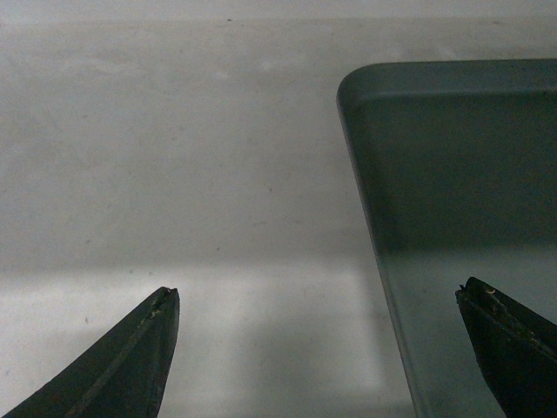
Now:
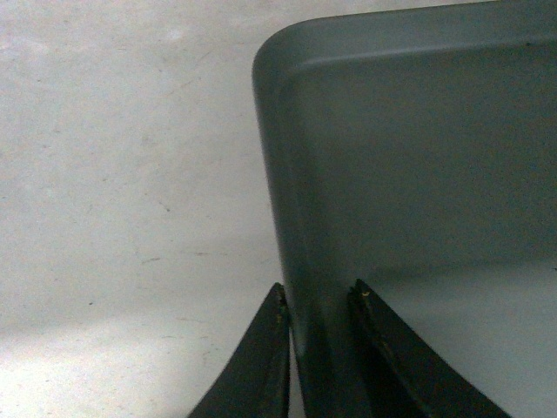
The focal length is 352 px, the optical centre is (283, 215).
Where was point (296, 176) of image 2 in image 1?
[363, 177]
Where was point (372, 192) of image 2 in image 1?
[421, 192]
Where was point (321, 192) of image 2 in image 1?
[383, 189]
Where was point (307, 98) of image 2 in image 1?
[368, 125]
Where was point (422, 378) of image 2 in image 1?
on the gripper
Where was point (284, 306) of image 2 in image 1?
on the gripper
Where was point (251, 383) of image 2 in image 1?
on the gripper
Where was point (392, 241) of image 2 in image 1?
[439, 225]
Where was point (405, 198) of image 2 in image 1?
[446, 197]
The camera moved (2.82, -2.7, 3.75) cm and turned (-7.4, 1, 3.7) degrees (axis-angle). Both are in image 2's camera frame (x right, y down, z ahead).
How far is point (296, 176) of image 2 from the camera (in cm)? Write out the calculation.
Match in image 1: (363, 177)
Lens distortion: small
With the camera's turn undone = (363, 177) rotated by (7.4, -1, -3.7) degrees = (354, 125)
Parallax in x = 354 - 296 = 58 px
Pixels from centre = 354 - 283 = 71 px
Depth = (focal length * move right - pixels from centre * move ahead) / parallax = (352 * 2.82 - 71 * 3.75) / 58 = (992.64 - 266.25) / 58 = 726.39 / 58 = 12.5 cm
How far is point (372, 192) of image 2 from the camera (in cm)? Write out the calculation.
Match in image 1: (421, 192)
Lens distortion: small
With the camera's turn undone = (421, 192) rotated by (7.4, -1, -3.7) degrees = (413, 137)
Parallax in y = 137 - 192 = -55 px
Pixels from centre = 137 - 215 = -78 px
Depth = (focal length * move down - pixels from centre * move ahead) / parallax = (352 * (-2.7) - (-78) * 3.75) / (-55) = (-950.4 - (-292.5)) / (-55) = -657.9 / (-55) = 12.0 cm
